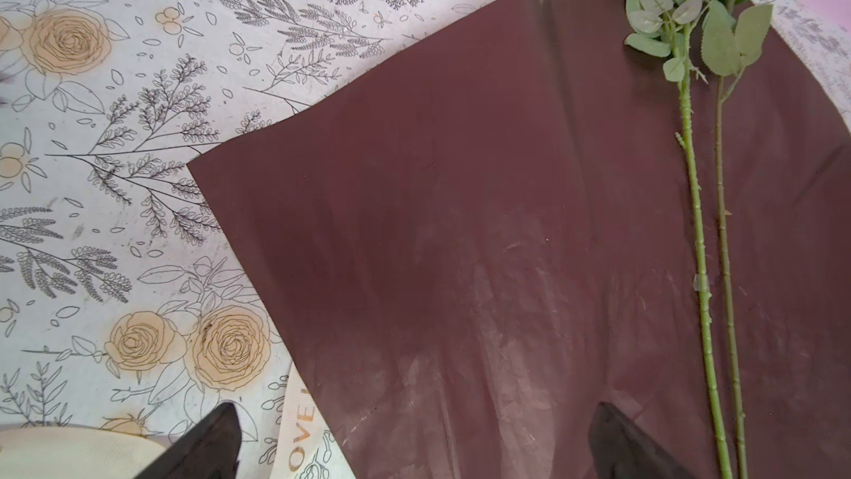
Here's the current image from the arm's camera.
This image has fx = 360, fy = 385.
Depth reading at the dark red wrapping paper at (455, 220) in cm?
23.2 centimetres
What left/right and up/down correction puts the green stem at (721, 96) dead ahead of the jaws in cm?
Right by 28.7 centimetres, then up by 3.3 centimetres
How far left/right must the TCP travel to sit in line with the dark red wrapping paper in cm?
Right by 2.6 centimetres
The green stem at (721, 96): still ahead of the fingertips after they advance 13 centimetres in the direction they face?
Yes
